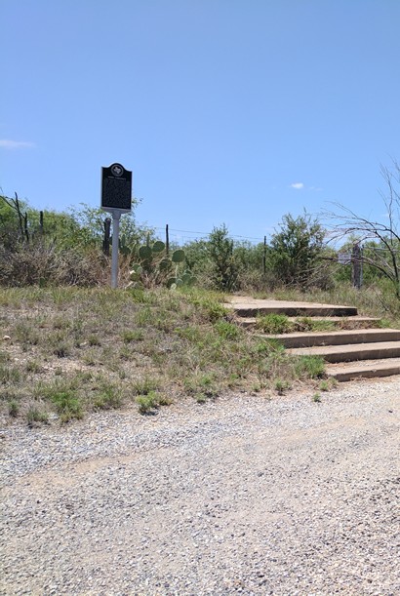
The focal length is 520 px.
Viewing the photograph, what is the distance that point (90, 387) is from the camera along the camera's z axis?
17.4 feet

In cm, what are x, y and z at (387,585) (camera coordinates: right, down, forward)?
(94, 143, 257)

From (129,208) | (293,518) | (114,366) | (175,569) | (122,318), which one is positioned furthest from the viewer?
(129,208)

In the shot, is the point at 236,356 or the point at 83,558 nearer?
the point at 83,558

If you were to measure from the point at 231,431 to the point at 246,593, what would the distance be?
226cm

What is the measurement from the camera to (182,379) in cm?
588

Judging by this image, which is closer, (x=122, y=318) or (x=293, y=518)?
(x=293, y=518)

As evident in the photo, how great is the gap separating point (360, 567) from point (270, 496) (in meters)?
0.85

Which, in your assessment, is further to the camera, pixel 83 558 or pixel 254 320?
pixel 254 320

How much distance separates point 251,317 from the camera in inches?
328

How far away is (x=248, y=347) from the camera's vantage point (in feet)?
23.3

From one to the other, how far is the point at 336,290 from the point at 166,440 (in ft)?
34.0

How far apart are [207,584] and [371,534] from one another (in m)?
1.09

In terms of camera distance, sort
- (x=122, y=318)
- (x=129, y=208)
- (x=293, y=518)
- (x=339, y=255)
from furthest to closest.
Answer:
(x=339, y=255), (x=129, y=208), (x=122, y=318), (x=293, y=518)

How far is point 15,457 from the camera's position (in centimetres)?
386

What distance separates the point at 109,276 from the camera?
10.7 m

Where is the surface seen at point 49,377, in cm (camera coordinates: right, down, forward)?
(-159, 84, 546)

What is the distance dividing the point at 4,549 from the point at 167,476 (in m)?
1.27

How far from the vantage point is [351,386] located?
6648 millimetres

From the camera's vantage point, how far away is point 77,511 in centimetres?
319

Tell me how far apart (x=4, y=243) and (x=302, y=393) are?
7441mm

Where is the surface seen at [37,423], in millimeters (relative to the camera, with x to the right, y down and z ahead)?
(-1402, 1087, 4461)

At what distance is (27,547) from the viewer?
2.79m
